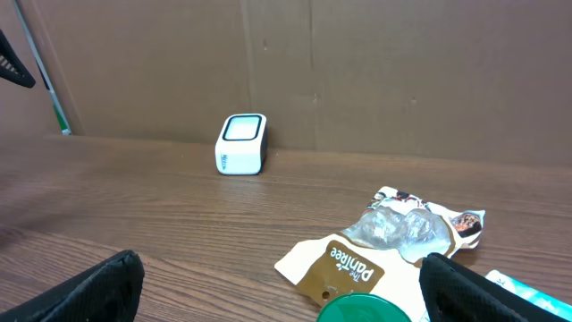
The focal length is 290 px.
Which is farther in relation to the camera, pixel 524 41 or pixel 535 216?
pixel 524 41

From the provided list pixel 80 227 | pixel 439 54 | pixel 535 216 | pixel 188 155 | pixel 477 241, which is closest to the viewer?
pixel 477 241

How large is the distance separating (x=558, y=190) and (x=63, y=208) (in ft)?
2.637

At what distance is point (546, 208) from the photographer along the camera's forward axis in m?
0.401

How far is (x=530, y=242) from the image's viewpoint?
346 millimetres

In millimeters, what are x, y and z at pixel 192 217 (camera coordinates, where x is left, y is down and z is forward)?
(140, 90, 447)

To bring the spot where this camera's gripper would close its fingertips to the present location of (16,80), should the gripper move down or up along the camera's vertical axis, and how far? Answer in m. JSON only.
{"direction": "up", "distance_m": 0.132}

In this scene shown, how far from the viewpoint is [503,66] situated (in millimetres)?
471

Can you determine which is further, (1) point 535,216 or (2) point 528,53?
(2) point 528,53

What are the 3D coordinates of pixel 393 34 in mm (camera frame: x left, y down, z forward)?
(-193, -219, 504)

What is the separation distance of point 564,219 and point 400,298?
0.296m

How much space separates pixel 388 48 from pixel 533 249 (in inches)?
14.53

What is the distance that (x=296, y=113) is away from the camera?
2.076 ft

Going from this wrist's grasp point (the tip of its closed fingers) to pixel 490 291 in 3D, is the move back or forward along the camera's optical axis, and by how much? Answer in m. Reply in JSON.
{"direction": "back", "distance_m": 0.028}

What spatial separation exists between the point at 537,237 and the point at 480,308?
39.5 centimetres

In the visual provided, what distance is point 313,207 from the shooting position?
1.463 feet

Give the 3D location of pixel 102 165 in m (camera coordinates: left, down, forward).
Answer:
(0.417, 0.012, 0.662)

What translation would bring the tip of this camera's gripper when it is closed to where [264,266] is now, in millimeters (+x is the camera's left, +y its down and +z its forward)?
(23, 92, 250)

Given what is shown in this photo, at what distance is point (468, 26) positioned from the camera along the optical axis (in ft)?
1.519

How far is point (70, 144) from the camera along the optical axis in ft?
2.682

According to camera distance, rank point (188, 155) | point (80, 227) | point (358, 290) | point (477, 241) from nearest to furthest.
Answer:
point (358, 290) < point (477, 241) < point (80, 227) < point (188, 155)

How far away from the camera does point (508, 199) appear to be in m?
0.427

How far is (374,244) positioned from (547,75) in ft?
1.337

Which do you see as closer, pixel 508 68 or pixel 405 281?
pixel 405 281

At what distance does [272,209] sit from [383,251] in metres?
0.186

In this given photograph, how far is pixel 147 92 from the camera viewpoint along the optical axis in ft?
2.502

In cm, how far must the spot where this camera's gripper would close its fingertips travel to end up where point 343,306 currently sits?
12.3
